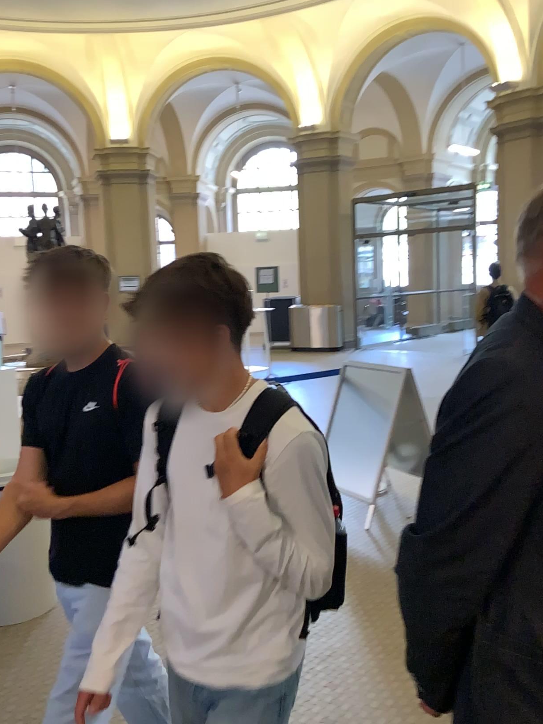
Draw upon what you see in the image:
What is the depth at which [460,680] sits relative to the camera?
3.76 feet

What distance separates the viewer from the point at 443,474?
1.05 meters

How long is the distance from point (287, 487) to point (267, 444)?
0.09 metres

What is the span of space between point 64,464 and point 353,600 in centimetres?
211

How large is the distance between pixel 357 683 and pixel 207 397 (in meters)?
1.87

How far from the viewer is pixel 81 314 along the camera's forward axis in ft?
5.95

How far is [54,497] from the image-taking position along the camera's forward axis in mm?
1817

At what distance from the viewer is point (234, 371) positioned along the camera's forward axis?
4.76ft

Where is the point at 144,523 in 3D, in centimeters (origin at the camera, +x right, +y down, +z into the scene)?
(-29, 37, 161)

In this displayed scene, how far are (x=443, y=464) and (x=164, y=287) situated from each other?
601mm

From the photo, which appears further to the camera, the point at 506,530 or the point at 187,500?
the point at 187,500

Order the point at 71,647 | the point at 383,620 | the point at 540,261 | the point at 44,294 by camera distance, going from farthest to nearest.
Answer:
the point at 383,620 → the point at 71,647 → the point at 44,294 → the point at 540,261

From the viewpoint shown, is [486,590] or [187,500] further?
[187,500]

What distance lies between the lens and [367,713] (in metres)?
2.65

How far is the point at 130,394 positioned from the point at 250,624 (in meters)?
0.67

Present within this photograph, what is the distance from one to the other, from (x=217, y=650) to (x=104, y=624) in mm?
286

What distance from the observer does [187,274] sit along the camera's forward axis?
1.32 metres

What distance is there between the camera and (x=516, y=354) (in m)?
1.02

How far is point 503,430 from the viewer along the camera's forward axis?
100 centimetres

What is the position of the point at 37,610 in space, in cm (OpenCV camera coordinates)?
(-115, 122, 353)

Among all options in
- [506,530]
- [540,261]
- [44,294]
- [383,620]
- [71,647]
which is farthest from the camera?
[383,620]

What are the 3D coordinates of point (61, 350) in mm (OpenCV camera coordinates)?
(-561, -29, 1890)

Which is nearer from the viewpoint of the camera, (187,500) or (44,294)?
(187,500)
